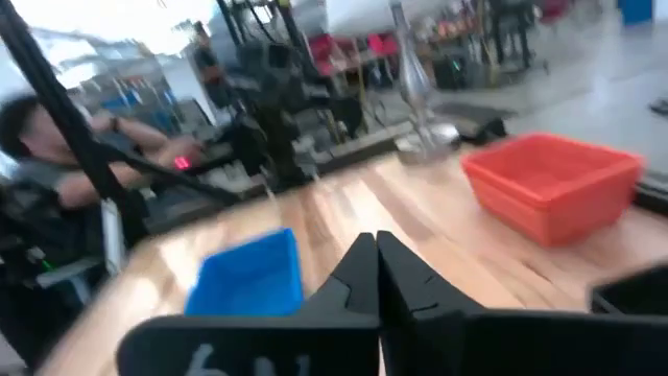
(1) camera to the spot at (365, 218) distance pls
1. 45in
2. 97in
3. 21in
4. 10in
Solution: 3
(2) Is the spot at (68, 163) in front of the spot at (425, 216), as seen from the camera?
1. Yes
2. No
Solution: 2
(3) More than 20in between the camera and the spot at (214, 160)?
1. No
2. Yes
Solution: 2
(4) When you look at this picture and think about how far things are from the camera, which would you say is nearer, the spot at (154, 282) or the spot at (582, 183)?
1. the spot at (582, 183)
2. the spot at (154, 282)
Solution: 1
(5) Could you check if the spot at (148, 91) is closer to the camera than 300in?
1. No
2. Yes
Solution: 2
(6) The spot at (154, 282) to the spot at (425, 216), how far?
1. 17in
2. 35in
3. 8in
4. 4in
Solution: 1
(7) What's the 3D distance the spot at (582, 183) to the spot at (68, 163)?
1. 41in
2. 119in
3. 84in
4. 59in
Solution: 4
